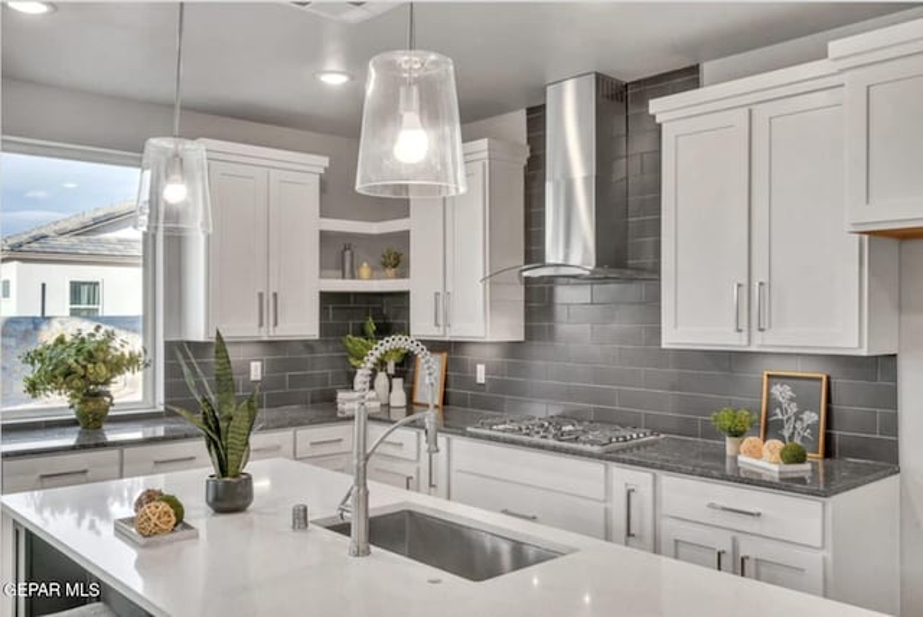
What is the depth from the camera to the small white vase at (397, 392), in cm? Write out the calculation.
Edge pixels: (398, 377), (397, 407)
Real span parallel to the image plane ~ 18.6 cm
Apparent span = sqrt((398 - 397)**2 + (407 - 377)**2) = 30 px
Focal length ~ 780 px
Depth = focal length * real span / apparent span = 780 * 18.6 / 30 = 483.6 cm
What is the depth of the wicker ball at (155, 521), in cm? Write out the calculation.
Edge pixels: (133, 518), (176, 518)
Real span parallel to the image plane ~ 11.4 cm
Apparent span = 176 - 133 = 43 px
Depth = focal length * real span / apparent span = 780 * 11.4 / 43 = 206.8 cm
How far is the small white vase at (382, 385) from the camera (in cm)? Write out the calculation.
Edge pixels: (383, 370), (380, 403)
Real span parallel to the image plane ~ 20.8 cm
Apparent span = sqrt((383 - 380)**2 + (403 - 370)**2) = 33 px
Depth = focal length * real span / apparent span = 780 * 20.8 / 33 = 491.6 cm
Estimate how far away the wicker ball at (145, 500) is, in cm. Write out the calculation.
Edge pixels: (133, 507), (163, 492)
Real span parallel to the image plane ~ 9.1 cm
Apparent span = sqrt((163 - 133)**2 + (507 - 492)**2) = 34 px
Depth = focal length * real span / apparent span = 780 * 9.1 / 34 = 208.8 cm
